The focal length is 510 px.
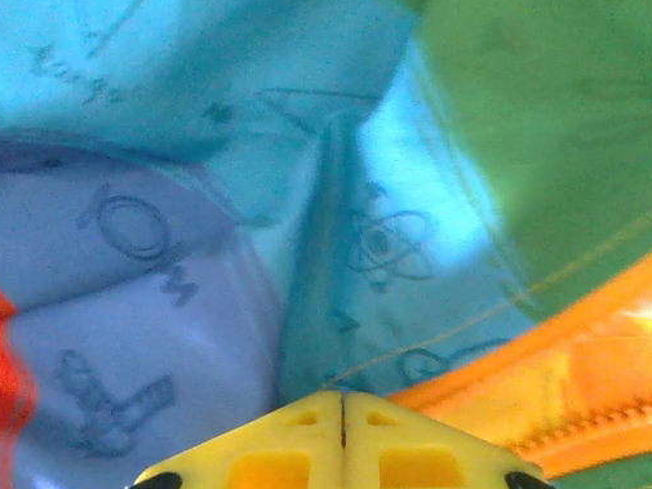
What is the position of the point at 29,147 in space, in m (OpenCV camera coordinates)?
(-0.056, -0.018, 0.095)

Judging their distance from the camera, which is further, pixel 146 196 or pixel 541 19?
pixel 146 196

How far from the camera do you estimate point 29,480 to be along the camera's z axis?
0.108 meters

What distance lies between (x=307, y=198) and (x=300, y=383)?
0.121ft

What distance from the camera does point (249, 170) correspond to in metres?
0.100

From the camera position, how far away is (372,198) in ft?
0.306

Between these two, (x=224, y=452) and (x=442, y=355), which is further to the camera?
(x=442, y=355)

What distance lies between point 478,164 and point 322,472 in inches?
2.15

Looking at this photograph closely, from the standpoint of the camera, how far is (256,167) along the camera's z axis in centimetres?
10.0

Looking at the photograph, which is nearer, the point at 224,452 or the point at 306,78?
the point at 224,452

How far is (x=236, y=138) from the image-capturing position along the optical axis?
0.099 metres

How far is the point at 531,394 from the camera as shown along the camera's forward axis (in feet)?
0.322

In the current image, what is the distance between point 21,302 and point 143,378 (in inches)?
1.26

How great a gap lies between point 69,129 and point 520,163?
0.261 ft

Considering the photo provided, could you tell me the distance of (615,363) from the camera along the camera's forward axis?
0.096 m

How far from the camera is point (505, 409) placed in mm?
99

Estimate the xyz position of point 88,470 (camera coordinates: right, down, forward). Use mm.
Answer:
(-49, 47, 107)

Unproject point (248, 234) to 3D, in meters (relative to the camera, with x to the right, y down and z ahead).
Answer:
(-0.015, -0.002, 0.101)

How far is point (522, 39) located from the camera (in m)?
0.083

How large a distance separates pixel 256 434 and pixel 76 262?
5.7cm

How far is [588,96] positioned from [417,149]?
2.9 cm
